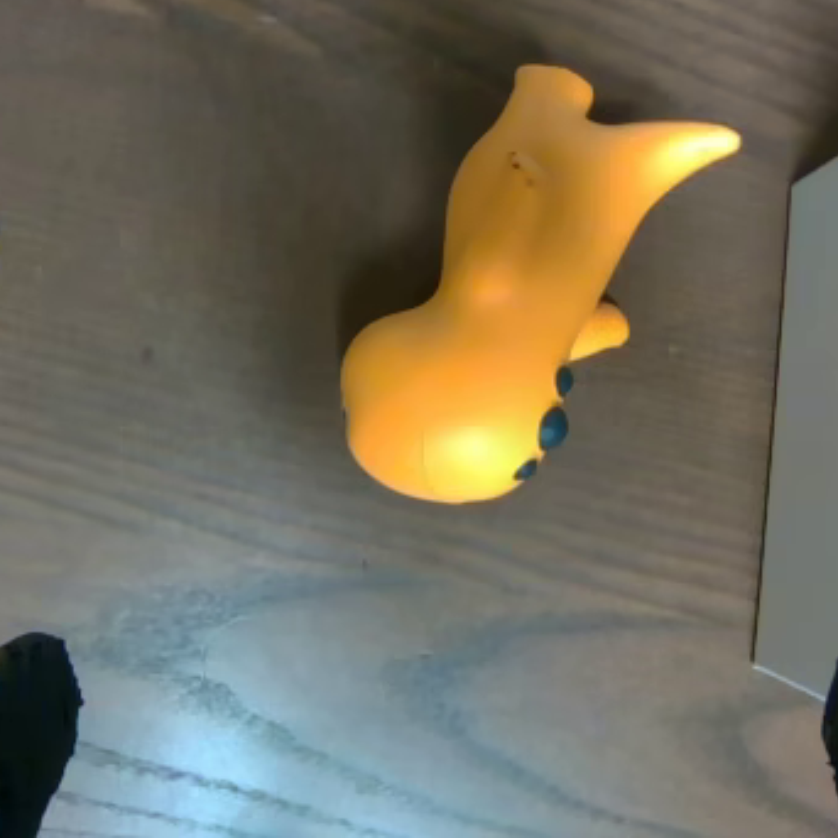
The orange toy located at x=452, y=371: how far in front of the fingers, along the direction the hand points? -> roughly 13.3 centimeters
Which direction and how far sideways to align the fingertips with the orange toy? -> 0.4 centimeters to the right
